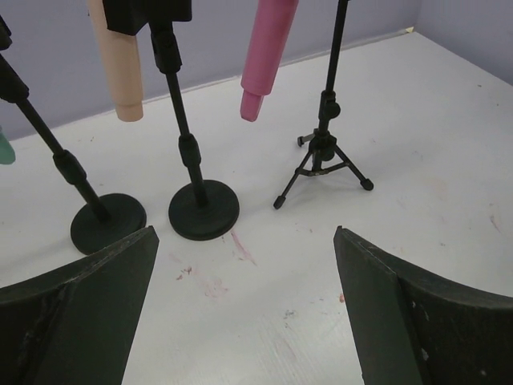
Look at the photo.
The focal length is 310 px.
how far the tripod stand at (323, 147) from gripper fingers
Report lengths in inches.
13.2 inches, roughly.
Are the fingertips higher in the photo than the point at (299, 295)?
Yes.
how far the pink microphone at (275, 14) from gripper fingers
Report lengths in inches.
8.1 inches, roughly.
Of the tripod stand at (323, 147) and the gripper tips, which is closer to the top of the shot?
The tripod stand at (323, 147) is closer to the top edge than the gripper tips.
